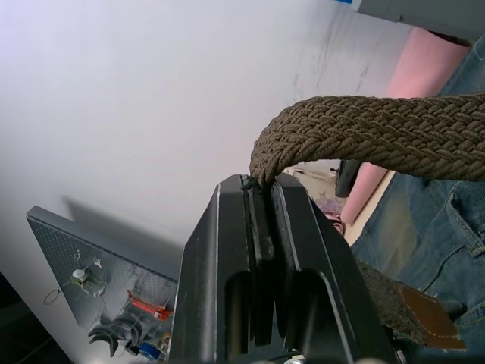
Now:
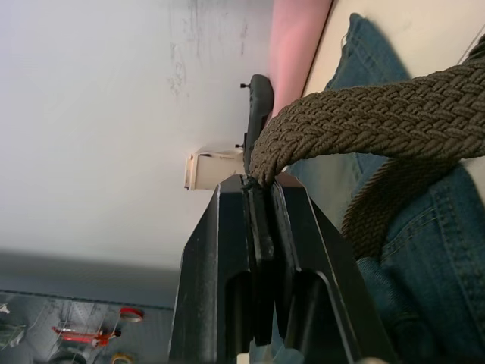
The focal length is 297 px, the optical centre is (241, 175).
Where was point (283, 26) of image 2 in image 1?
[407, 75]
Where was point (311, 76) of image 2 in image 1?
hidden
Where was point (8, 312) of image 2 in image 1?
[100, 267]
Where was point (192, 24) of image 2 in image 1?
[320, 60]
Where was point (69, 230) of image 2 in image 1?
[163, 212]
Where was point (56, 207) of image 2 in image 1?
[159, 190]
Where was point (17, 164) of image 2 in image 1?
[142, 148]
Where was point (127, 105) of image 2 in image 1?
[244, 117]
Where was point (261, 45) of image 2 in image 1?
[377, 85]
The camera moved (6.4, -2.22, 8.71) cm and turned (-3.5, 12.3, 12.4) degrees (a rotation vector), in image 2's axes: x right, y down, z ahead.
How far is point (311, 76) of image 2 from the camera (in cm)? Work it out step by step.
In image 1: hidden, so can't triangulate
Depth by eye ~ 46.1 cm
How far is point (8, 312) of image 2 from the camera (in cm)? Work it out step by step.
In image 1: (100, 267)
Lens distortion: too large to triangulate
Depth by eye ~ 103.8 cm
